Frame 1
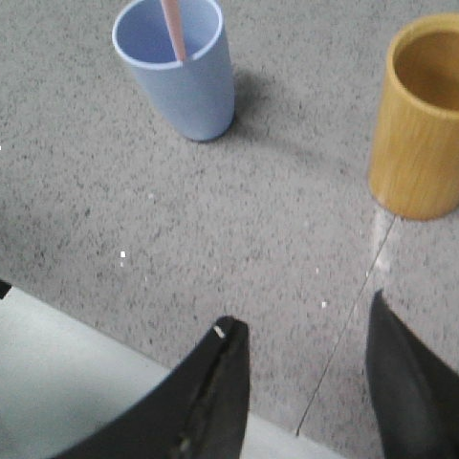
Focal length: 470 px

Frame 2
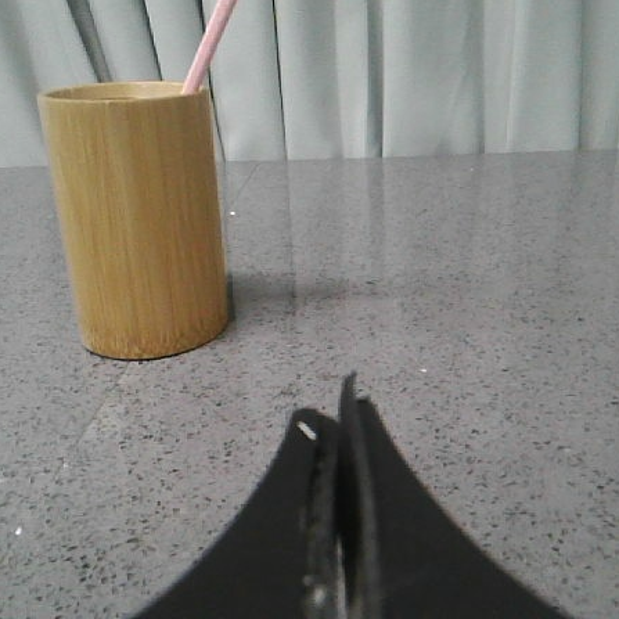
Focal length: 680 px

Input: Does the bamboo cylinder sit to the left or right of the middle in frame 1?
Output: right
